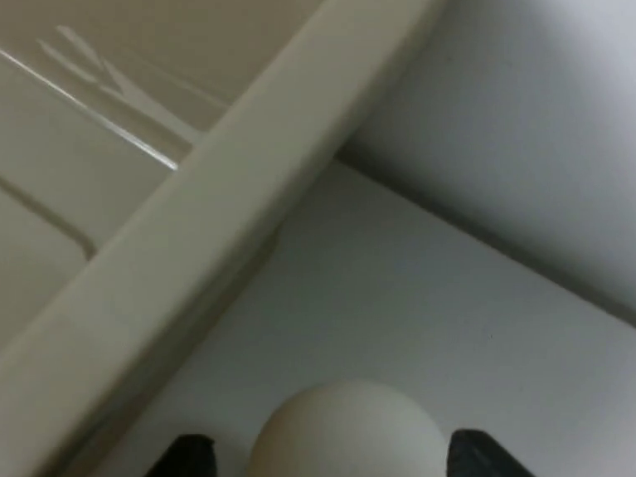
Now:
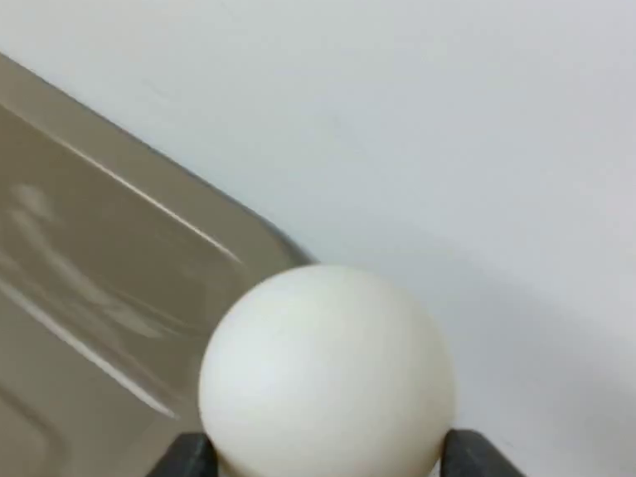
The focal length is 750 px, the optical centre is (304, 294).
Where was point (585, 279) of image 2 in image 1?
out of view
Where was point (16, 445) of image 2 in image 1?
out of view
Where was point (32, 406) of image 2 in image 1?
[9, 198]
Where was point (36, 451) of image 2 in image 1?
[16, 255]
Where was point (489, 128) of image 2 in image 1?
out of view
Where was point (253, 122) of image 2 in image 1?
out of view
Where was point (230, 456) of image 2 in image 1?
moved
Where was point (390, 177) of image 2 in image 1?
out of view
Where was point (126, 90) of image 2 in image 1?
out of view
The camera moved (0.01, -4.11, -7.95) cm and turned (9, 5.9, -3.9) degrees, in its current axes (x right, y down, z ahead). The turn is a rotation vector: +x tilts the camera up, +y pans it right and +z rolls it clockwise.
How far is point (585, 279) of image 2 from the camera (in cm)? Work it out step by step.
Same point in image 1: out of view, so can't triangulate
Estimated depth ≈ 15.0 cm
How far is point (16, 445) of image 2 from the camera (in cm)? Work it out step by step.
Same point in image 1: out of view, so can't triangulate
Estimated depth ≈ 26.7 cm
